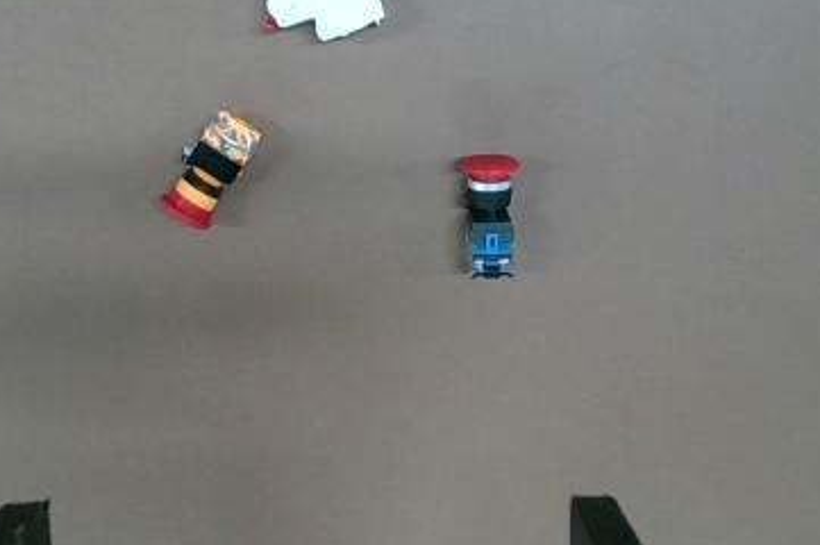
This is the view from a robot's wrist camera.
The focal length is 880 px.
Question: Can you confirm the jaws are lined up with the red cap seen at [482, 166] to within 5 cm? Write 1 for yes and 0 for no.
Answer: 0

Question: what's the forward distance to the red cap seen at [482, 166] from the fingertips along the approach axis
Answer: 41.4 cm

